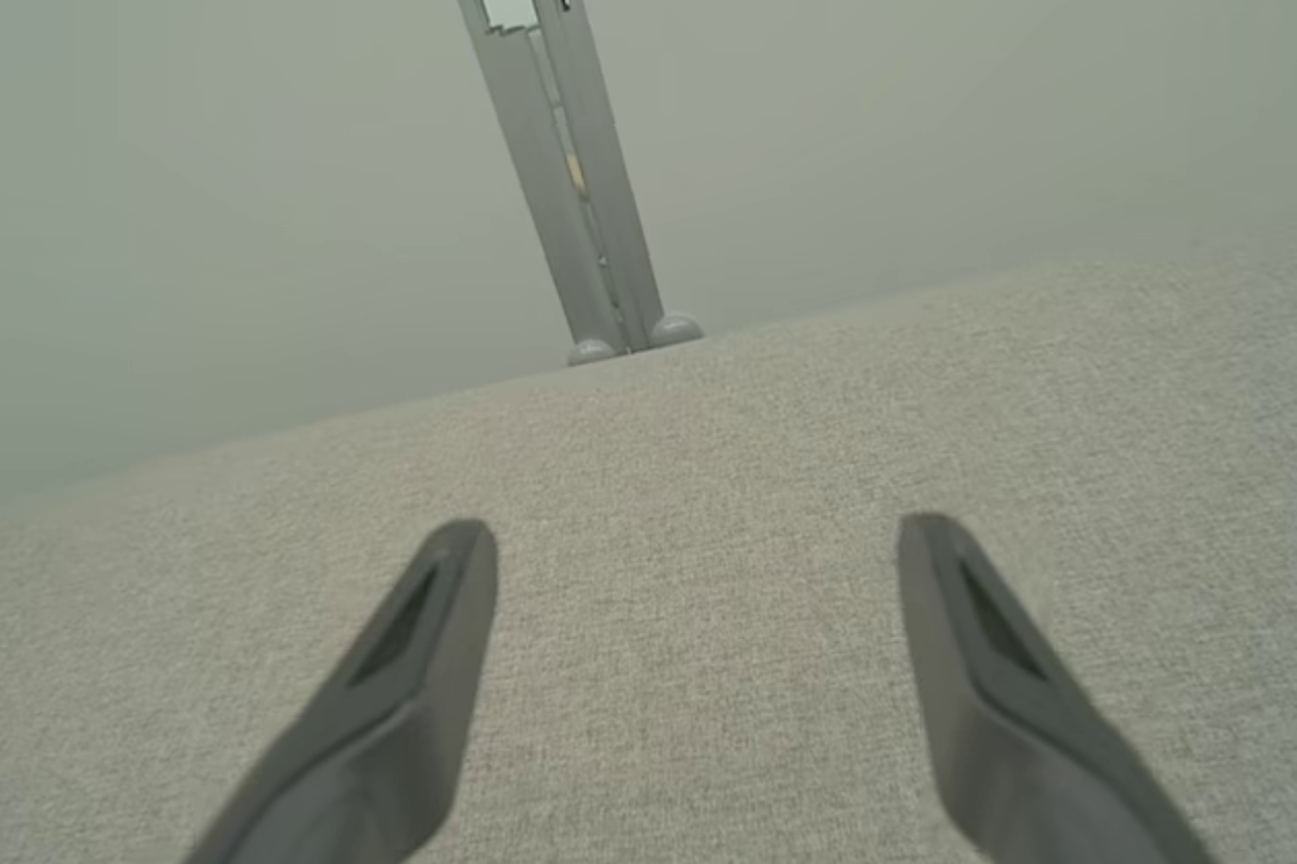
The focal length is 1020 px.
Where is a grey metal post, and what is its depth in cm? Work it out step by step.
Location: (535, 102)
Edges: (474, 52), (589, 14)
Size in pixels = √((589 − 474)² + (52 − 14)²) = 121 px
Real size ≈ 8.0 cm
Depth = focal length × real size ÷ size in pixels = 1020 × 8.0 ÷ 121 = 67.4 cm
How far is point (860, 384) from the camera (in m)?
0.38
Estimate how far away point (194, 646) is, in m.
0.34
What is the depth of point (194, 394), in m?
0.80
